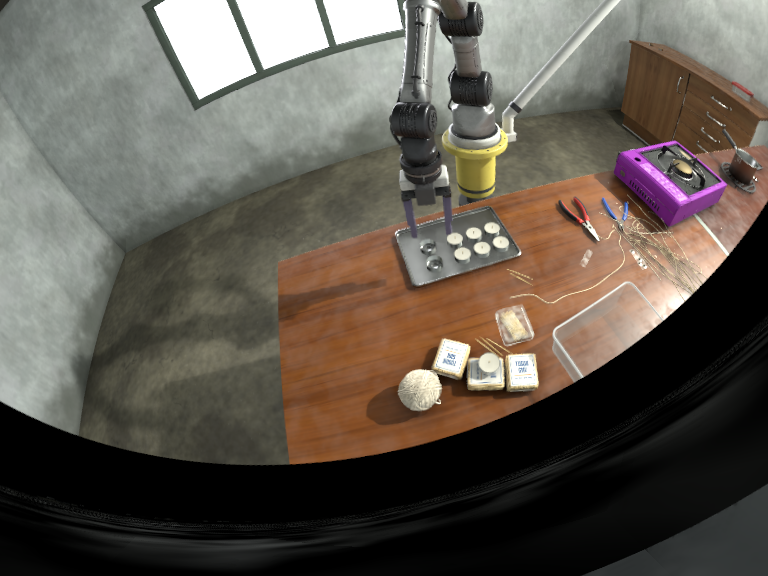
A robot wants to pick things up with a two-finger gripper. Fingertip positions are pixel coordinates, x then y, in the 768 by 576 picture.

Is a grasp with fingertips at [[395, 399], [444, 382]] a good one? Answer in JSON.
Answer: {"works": true}

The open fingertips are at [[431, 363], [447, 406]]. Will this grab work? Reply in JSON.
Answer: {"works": false, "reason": "slips"}

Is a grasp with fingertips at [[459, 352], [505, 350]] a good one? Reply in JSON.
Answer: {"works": false, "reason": "slips"}

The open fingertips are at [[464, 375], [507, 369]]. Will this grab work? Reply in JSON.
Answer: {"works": true}

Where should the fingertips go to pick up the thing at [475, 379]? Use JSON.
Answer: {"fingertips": [[462, 373], [508, 372]]}

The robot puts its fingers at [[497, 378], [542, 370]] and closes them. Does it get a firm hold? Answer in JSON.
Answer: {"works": false, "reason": "blocked"}

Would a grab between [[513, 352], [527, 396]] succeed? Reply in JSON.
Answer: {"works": true}

